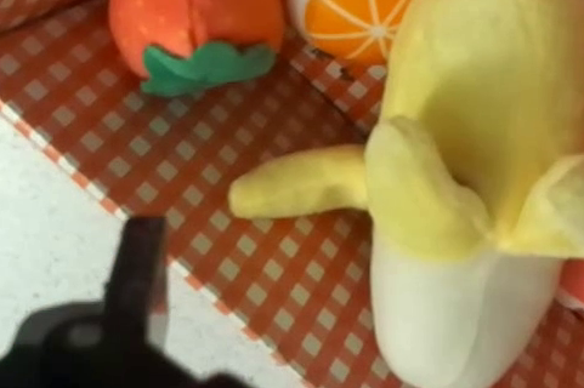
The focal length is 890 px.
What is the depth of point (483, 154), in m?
0.217
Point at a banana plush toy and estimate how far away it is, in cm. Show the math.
Location: (483, 183)
Edge pixels: (388, 76), (578, 258)
Span in pixels = √((578 - 388)² + (258 - 76)²) = 263 px
Physical span ≈ 6.4 cm
Distance = focal length × physical span / span in pixels = 890 × 6.4 / 263 = 21.7 cm
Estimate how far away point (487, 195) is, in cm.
21.9
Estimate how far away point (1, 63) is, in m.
0.246
